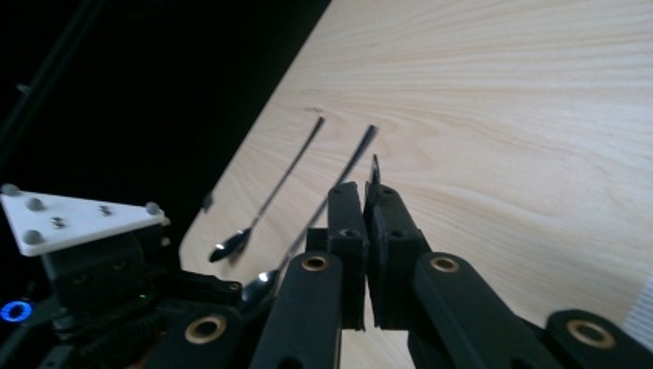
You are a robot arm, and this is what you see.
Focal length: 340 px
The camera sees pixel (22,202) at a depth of 18.0 centimeters.
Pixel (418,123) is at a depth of 22.0 centimeters.
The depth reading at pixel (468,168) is 17.2 centimeters.
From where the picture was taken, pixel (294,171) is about 32.9 centimeters away.
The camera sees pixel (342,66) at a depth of 36.6 centimeters.
